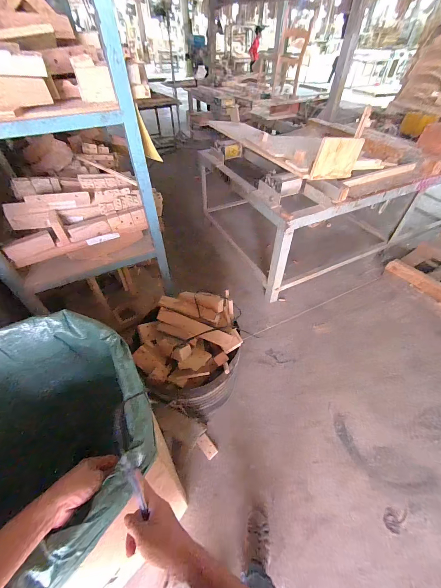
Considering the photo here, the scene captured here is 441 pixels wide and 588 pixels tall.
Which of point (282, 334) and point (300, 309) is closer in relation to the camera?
point (282, 334)

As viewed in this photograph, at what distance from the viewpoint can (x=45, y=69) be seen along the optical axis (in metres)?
0.710

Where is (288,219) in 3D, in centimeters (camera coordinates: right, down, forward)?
(41.6, -45.2, 149.8)

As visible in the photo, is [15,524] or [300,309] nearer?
[15,524]

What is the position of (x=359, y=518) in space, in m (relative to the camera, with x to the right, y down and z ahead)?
(0.661, 1.072, 1.171)

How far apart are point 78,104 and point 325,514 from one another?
197.8 cm

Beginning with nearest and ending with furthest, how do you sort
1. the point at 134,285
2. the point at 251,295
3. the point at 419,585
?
the point at 419,585 < the point at 134,285 < the point at 251,295

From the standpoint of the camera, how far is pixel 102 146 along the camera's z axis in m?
1.569

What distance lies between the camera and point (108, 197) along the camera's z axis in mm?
1172

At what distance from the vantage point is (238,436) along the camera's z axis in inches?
55.12

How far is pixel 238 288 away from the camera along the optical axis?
2.411 metres

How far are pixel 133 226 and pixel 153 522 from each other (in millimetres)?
1089

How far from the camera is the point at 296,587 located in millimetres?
1014

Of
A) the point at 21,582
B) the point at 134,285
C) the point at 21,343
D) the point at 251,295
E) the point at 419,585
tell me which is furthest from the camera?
the point at 251,295

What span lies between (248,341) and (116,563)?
4.055ft

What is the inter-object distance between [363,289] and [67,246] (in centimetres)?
203.3

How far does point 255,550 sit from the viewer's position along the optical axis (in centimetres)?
101.4

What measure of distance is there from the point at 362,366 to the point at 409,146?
1.845 meters

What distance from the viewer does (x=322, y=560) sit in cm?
109.3

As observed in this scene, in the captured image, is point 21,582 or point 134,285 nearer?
point 21,582

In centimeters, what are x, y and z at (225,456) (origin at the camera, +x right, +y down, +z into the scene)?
(2.5, 89.5, 135.0)

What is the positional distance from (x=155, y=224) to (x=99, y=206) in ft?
0.892

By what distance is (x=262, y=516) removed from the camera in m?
1.109
